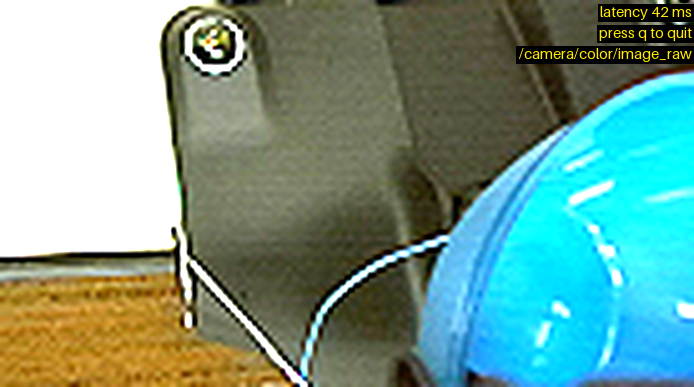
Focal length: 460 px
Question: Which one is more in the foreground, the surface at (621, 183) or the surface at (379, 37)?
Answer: The surface at (621, 183).

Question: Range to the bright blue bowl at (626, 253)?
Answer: 18.4 cm.

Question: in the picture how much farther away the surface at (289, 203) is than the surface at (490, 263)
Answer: 28.0 cm.

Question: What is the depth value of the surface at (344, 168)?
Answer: 42.7 cm.

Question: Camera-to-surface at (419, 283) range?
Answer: 40.9 cm.

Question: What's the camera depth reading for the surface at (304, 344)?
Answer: 39.0 cm.

